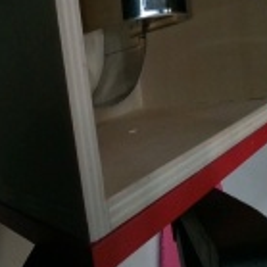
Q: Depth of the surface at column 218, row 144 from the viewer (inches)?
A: 4.1 inches.
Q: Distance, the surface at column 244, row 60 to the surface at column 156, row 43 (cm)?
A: ~5.1 centimetres
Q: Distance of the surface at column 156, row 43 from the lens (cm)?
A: About 17.0 centimetres.
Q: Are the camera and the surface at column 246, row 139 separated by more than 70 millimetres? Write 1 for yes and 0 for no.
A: 1
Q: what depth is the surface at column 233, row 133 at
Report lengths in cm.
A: 11.0 centimetres or so.
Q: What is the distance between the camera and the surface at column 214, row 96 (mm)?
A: I'd say 153 millimetres.
